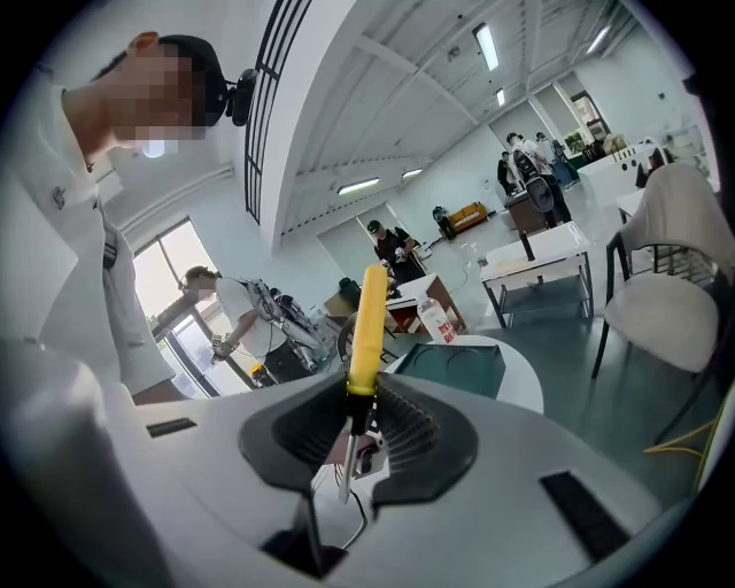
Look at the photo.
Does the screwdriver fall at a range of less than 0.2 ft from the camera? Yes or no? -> No
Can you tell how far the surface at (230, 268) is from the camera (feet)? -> 10.5 ft
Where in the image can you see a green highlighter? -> Can't see any green highlighter
